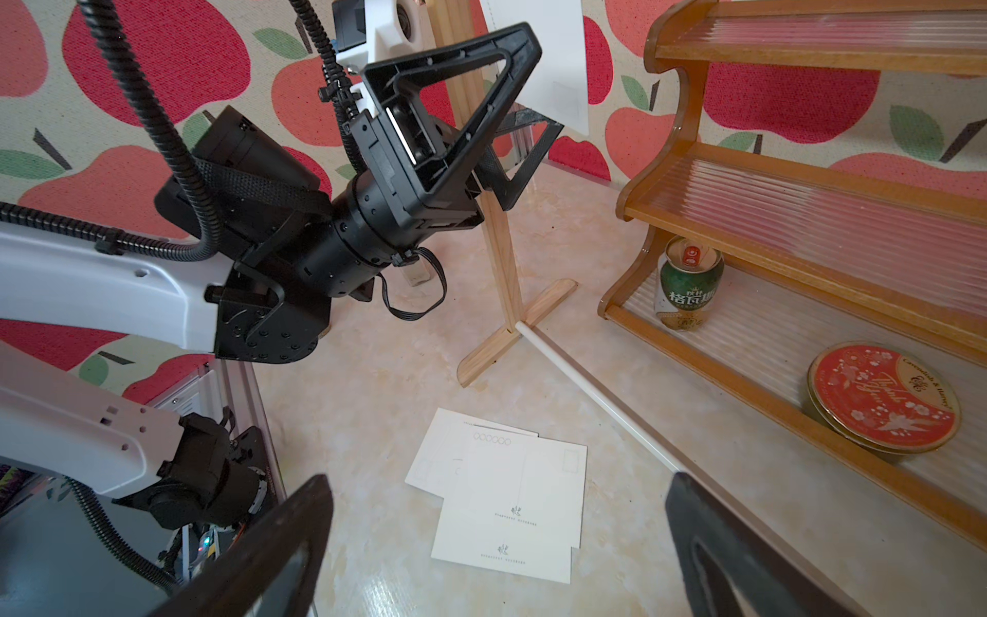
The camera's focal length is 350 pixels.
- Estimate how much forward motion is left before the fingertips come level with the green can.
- roughly 27.9 cm
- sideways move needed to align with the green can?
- right: 20.3 cm
